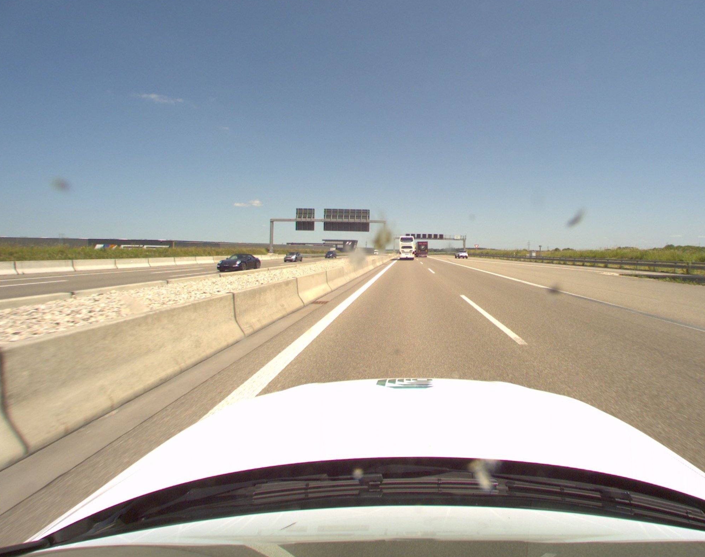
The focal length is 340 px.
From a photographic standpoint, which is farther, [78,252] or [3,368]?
[78,252]

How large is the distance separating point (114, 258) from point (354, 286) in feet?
93.0

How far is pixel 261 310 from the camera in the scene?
7.62 metres

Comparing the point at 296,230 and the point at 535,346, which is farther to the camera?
the point at 296,230

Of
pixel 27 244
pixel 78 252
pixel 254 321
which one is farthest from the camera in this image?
pixel 78 252

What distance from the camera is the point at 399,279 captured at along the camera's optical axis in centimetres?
1935

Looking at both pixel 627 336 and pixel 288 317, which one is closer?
pixel 627 336

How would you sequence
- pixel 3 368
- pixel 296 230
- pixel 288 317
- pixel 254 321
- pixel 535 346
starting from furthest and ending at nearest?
pixel 296 230 → pixel 288 317 → pixel 254 321 → pixel 535 346 → pixel 3 368

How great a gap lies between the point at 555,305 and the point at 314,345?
687 centimetres

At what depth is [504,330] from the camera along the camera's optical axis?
6392 mm

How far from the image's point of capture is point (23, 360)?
3.25 meters

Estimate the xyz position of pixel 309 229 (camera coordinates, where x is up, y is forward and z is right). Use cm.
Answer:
(954, 6751, -787)

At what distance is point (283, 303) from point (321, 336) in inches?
100

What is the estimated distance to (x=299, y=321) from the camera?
7876 millimetres

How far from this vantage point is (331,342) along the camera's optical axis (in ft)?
19.9

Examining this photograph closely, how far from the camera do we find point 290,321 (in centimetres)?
794

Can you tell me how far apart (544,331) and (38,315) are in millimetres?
7623

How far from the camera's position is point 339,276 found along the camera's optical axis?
1573 centimetres

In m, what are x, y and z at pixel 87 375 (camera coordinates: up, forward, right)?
(-0.89, 3.75, -2.46)

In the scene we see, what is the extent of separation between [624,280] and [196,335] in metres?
18.6

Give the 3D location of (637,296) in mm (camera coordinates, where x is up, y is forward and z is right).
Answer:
(-626, 10139, 9352)

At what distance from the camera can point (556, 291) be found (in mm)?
12576

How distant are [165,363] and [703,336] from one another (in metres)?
8.39
